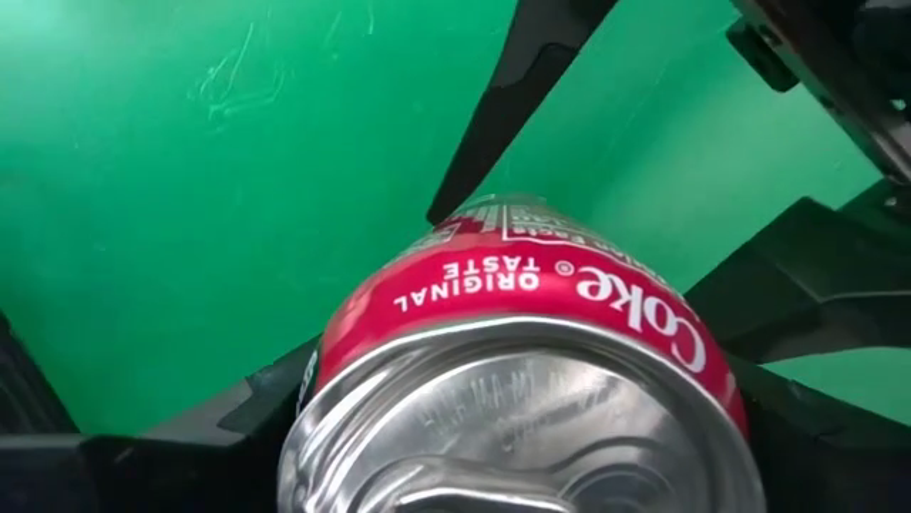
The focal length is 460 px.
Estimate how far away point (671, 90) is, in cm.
24.1
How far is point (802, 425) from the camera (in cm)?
6.1
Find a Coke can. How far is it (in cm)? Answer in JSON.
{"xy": [527, 386], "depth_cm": 6.1}
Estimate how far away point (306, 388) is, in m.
0.070
